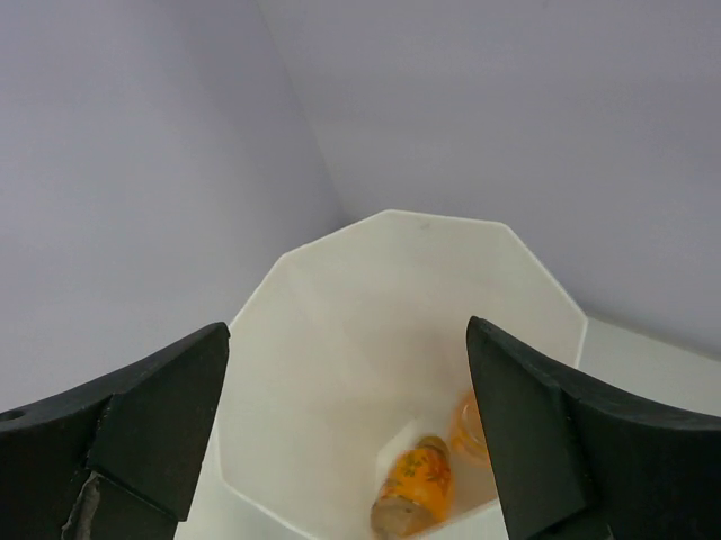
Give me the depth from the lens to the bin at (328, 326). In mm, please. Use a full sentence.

The bin at (328, 326) has a depth from the camera of 351 mm.

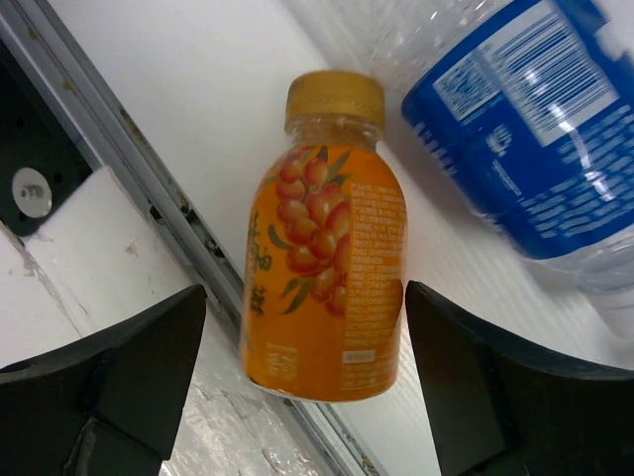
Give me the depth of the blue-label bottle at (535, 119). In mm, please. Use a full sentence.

The blue-label bottle at (535, 119) has a depth from the camera of 105 mm.

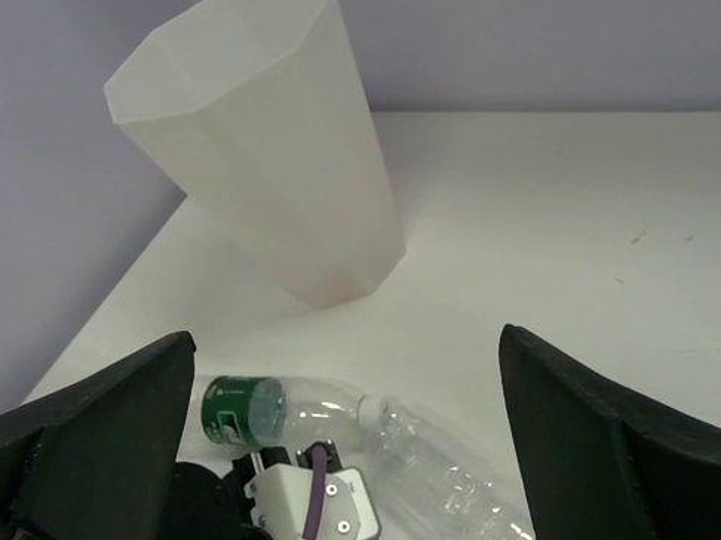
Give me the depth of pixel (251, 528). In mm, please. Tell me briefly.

Pixel (251, 528) has a depth from the camera of 303 mm.

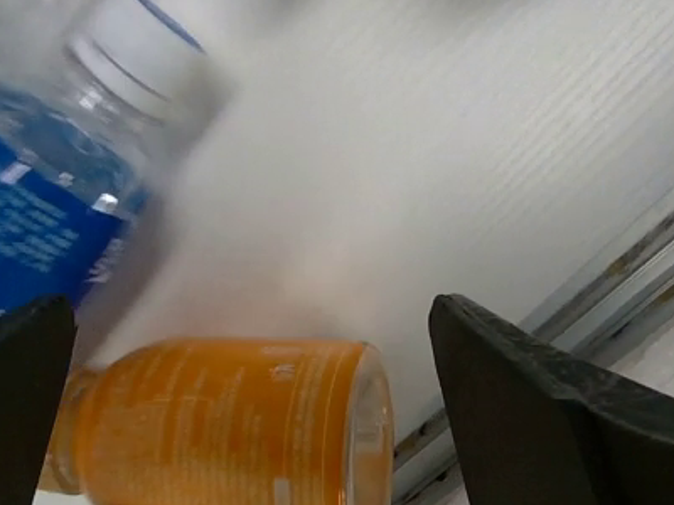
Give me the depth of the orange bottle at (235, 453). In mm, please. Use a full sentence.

The orange bottle at (235, 453) has a depth from the camera of 162 mm.

